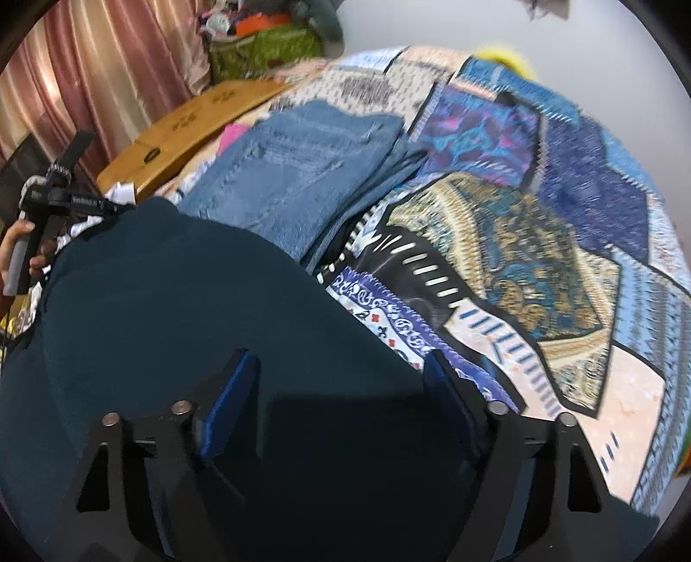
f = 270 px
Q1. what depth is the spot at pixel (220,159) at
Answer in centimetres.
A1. 27.7 cm.

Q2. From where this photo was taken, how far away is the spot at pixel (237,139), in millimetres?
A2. 288 mm.

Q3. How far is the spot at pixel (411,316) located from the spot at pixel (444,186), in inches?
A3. 5.0 in.

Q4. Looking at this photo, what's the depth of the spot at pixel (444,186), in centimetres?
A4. 20.8 cm.

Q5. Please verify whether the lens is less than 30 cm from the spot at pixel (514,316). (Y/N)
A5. Y.

